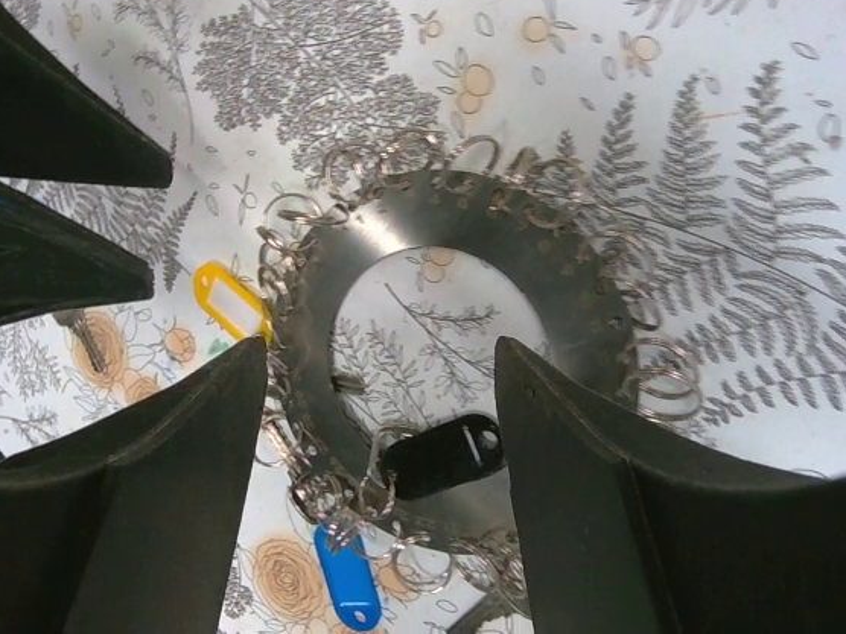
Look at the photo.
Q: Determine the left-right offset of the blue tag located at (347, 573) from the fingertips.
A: left 1.4 centimeters
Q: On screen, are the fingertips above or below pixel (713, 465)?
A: above
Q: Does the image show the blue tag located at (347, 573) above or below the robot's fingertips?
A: below
